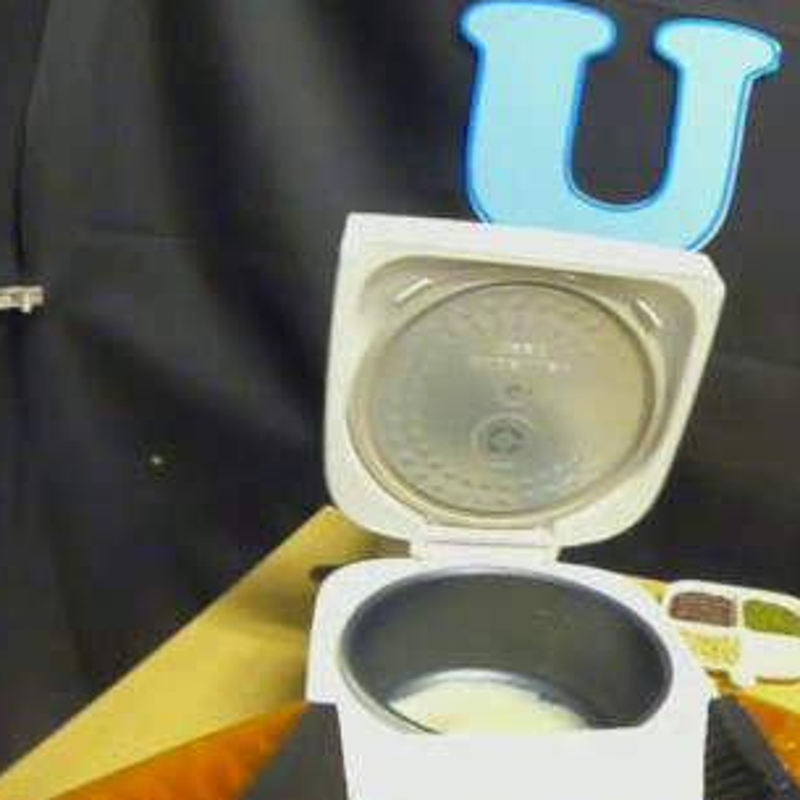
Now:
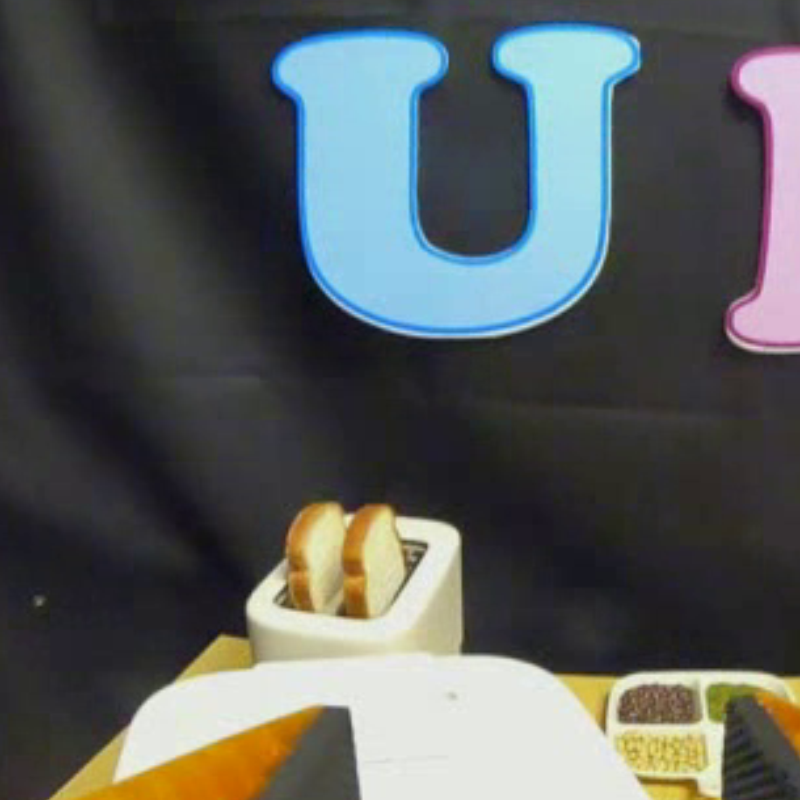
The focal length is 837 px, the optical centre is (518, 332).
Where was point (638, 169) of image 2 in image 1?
[762, 153]
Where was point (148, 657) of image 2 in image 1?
[253, 525]
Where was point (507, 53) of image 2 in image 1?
[667, 38]
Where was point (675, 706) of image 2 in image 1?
[716, 612]
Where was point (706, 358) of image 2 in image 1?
[791, 320]
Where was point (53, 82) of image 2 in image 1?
[255, 4]
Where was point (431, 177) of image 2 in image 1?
[586, 133]
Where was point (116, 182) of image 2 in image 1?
[305, 100]
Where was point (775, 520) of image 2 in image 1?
out of view
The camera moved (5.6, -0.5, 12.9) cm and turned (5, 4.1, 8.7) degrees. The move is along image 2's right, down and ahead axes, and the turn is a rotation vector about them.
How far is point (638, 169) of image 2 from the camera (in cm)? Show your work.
In image 1: (762, 153)
Lens distortion: too large to triangulate
Depth: about 69.3 cm
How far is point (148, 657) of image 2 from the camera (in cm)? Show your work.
In image 1: (253, 525)
Lens distortion: too large to triangulate
Depth: about 78.0 cm
